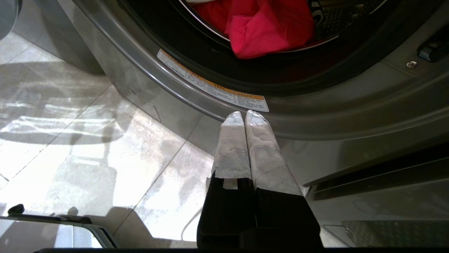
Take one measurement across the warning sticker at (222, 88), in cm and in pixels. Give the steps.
Real size: about 24.0 cm
Edge pixels: (160, 60), (268, 110)
Size in pixels = sqrt((268 - 160)^2 + (110 - 60)^2) = 119 px
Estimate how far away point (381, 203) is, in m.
0.391
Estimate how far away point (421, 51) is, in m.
0.212
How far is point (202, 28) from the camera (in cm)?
45.3
